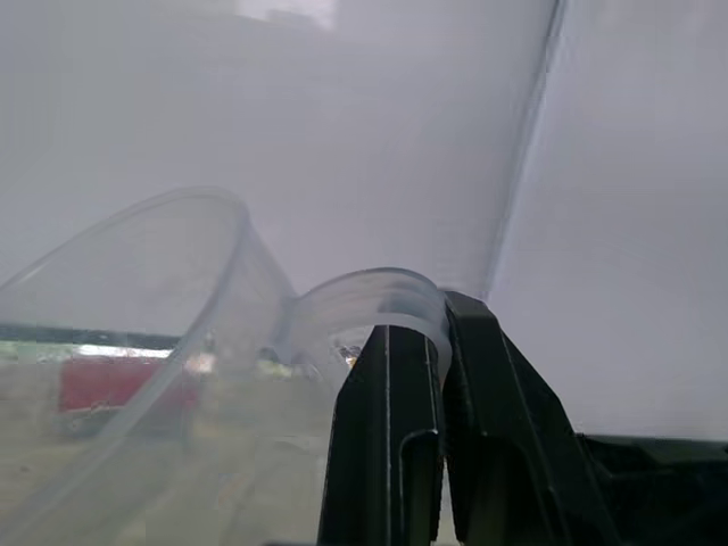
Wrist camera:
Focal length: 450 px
Input: depth from camera for the surface at <439, 472>
Output: 6.4 cm
Input: How far does the surface at <491, 363> sit from the surface at <439, 472>?
Output: 1.8 cm
Input: Of the surface at <424, 371> and the surface at <386, 290>, which one is farther from the camera?
Output: the surface at <386, 290>
Input: Tell me the distance from the viewpoint to the surface at <433, 523>.
Output: 6.8 cm
Input: What's the length of the vector from the surface at <471, 418> to the surface at <331, 444>?
Output: 2.0 cm
